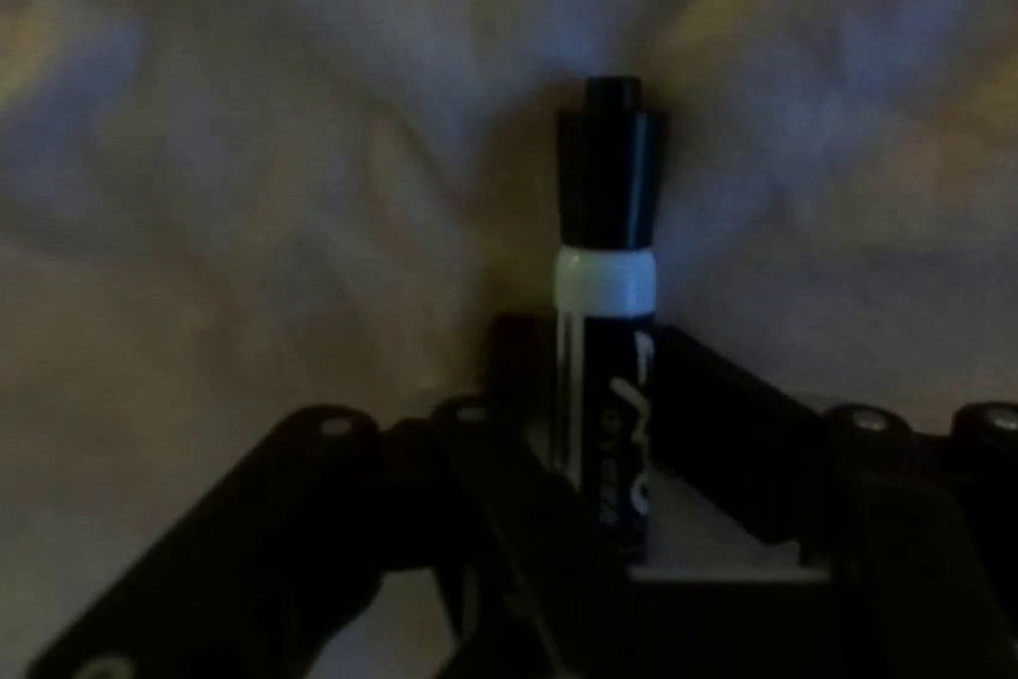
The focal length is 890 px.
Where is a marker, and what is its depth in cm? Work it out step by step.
Pixel: (608, 131)
Edges: (557, 316), (652, 320)
Span in pixels = sqrt((652 - 557)**2 + (320 - 316)**2) = 95 px
Real span ~ 1.6 cm
Distance from the camera = focal length * real span / span in pixels = 890 * 1.6 / 95 = 15.0 cm
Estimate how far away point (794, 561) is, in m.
0.093
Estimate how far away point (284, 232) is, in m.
0.181
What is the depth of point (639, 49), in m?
0.153
